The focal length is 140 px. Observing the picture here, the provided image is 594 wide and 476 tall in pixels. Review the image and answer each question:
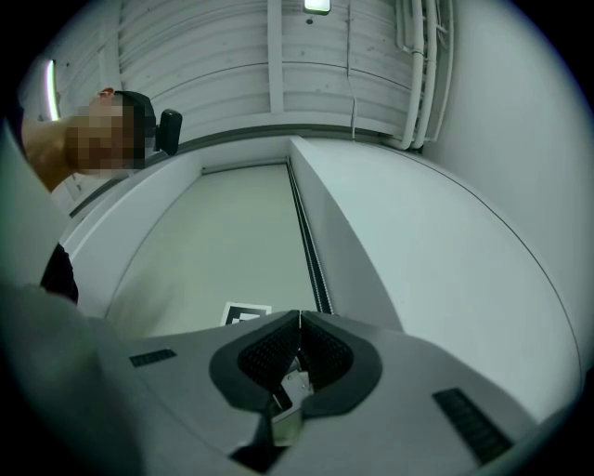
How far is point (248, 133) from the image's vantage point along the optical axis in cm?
105.1

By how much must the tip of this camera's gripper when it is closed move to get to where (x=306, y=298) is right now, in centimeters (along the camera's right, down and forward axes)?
(2.8, 9.6, 22.1)

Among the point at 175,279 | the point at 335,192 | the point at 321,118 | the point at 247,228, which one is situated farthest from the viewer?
the point at 321,118

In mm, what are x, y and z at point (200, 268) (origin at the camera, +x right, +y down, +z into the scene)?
(-308, 95, 383)

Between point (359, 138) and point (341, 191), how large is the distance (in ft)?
4.586

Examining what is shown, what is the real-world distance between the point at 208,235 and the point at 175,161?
703 mm

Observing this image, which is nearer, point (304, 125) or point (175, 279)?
point (175, 279)

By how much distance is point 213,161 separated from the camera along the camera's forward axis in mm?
973

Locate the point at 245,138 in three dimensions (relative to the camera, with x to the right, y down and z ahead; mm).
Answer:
(-460, -873, 1030)

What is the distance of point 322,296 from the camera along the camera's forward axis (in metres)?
0.330

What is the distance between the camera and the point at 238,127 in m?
0.906

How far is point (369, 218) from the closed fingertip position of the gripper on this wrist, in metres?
0.181

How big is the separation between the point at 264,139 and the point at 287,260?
102.9 centimetres

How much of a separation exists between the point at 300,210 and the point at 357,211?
0.380m

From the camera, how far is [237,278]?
14.36 inches

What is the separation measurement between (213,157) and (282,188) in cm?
76.1

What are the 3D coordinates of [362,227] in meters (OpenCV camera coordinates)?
(0.094, -0.016, 0.194)

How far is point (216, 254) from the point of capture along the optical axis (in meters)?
0.423

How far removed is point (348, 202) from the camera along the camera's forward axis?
9.56 inches

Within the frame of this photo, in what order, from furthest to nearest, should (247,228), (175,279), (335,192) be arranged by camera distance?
(247,228) > (175,279) > (335,192)

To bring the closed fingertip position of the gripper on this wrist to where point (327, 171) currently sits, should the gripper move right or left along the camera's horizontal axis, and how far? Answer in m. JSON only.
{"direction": "right", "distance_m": 0.085}

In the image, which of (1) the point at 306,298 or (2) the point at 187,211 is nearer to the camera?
(1) the point at 306,298

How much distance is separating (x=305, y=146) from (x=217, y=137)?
964mm

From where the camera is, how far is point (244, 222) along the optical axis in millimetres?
533

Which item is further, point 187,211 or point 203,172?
point 203,172

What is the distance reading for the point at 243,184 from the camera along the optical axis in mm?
786

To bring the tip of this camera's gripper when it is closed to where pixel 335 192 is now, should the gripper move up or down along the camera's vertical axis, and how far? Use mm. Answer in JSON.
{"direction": "up", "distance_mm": 142}
